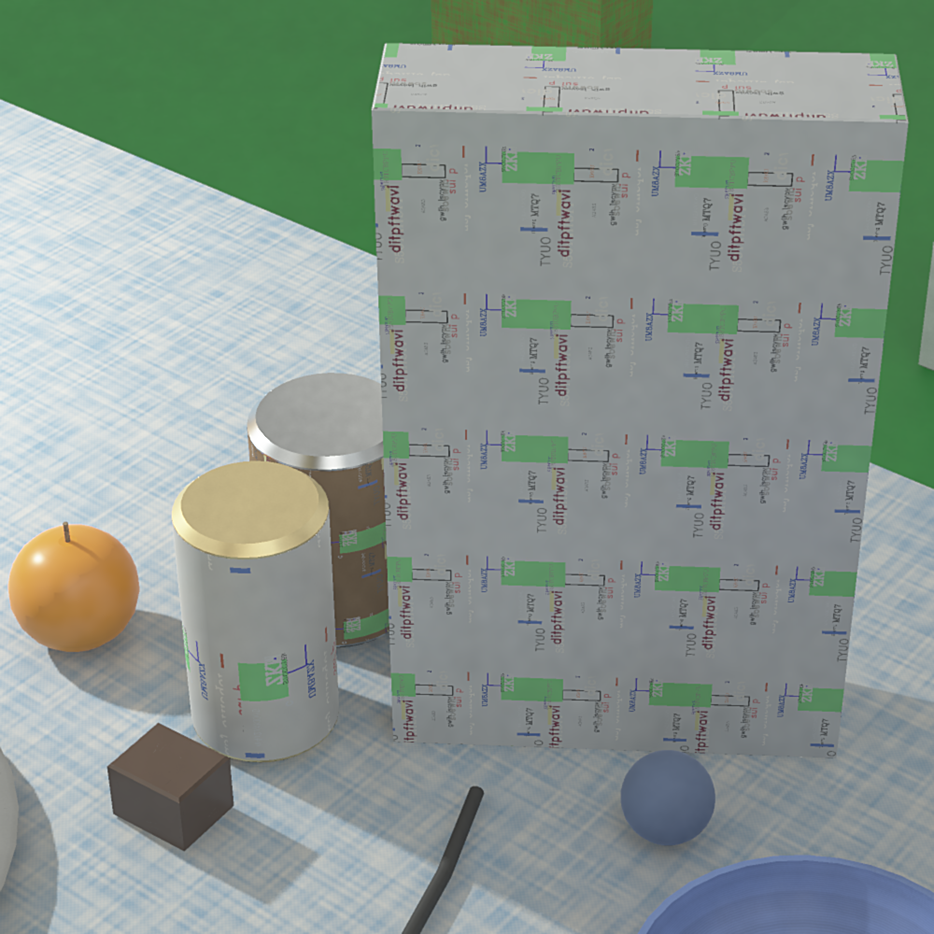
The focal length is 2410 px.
Quick one: depth of the can near x=257, y=610? (Unit: millimetres) Leave out the unit. -> 1005
What's the distance from my viewpoint to the ball near x=668, y=798? (Unit: millimetres) Leave out the unit. -> 994
Guess how far the block near x=171, y=785 is from the lens. (Unit: millimetres) Leave out the unit. -> 1006
Depth estimate for the box near x=629, y=388, please. (Unit: millimetres) Leave out the unit. -> 951
What's the z-distance of the spot at pixel x=808, y=544 from the camera? (Unit: millimetres) Leave out the unit. -> 991
What distance separates the spot at pixel x=610, y=366 from the camera? (Unit: millimetres) Leave out the unit. -> 946
Estimate the camera's range to the spot at pixel x=863, y=825. (Unit: millimetres) Leave out the unit. -> 1027
